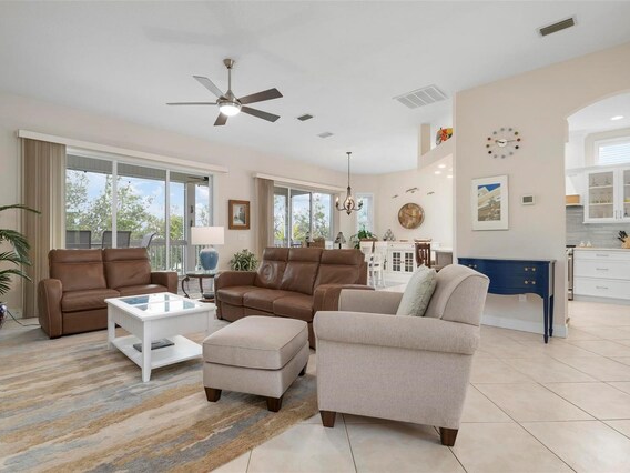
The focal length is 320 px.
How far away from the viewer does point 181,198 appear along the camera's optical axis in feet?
19.0

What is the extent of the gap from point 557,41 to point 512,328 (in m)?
2.93

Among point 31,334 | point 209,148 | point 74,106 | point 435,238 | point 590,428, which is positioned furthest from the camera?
point 435,238

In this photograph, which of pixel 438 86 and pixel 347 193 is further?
pixel 347 193

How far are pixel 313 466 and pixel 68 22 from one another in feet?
12.0

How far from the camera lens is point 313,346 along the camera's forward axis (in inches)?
119

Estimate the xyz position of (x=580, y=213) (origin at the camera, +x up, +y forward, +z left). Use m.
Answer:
(0.39, 5.74, -4.55)

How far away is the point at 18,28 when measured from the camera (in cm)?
264

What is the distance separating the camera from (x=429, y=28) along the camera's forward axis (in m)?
2.78

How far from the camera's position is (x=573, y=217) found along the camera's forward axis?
580 centimetres

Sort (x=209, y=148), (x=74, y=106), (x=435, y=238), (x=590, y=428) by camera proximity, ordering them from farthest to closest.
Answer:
(x=435, y=238) > (x=209, y=148) > (x=74, y=106) > (x=590, y=428)

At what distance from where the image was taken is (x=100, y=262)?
398 centimetres

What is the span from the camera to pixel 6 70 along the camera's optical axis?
3305 millimetres

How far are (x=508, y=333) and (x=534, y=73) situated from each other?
2.84m

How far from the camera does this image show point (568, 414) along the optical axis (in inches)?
77.7

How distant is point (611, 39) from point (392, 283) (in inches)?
210

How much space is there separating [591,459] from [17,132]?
606 centimetres

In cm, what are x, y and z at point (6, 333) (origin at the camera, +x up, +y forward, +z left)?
(-105, 334, 335)

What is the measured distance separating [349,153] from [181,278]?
4243 mm

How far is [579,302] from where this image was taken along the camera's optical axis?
5280 millimetres

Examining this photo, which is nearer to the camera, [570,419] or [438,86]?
[570,419]

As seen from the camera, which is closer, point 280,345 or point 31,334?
point 280,345

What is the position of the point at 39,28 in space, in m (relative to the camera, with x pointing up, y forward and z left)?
(1.77, 2.64, 2.35)
